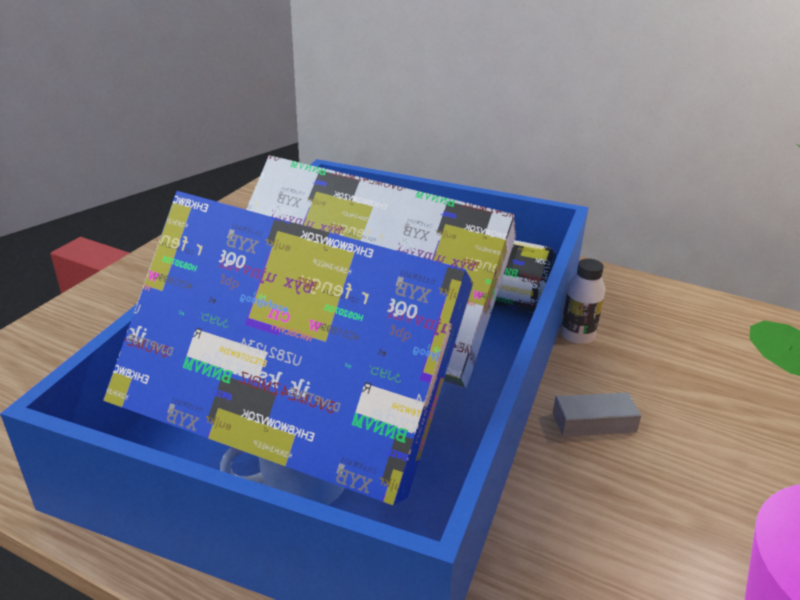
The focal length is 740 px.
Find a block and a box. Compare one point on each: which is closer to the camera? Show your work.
Block: at (596, 414), depth ≈ 77.7 cm
Box: at (292, 344), depth ≈ 60.3 cm
Depths: 60.3 < 77.7
Answer: box
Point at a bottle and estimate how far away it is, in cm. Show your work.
Pixel: (583, 302)
Edge pixels: (575, 342), (592, 259)
Apparent size = √((592 - 575)² + (342 - 259)²) = 85 px
Real size ≈ 10.8 cm
Distance = focal length × real size / apparent size = 740 × 10.8 / 85 = 94.0 cm
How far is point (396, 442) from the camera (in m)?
0.57
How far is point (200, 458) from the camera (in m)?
0.74
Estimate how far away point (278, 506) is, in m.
0.55
